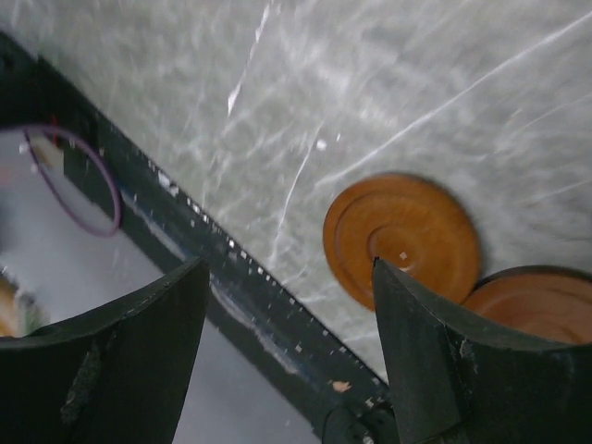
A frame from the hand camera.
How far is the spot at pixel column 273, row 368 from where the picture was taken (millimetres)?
Roughly 379mm.
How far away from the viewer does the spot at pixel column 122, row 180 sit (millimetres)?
413mm from the camera.
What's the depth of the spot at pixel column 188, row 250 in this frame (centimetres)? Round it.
The camera is 39cm from the spot at pixel column 188, row 250.
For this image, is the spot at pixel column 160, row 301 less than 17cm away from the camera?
Yes.
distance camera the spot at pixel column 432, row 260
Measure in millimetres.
Roughly 241mm from the viewpoint.
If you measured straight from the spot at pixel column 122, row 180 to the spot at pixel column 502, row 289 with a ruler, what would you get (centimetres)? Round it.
About 39cm.
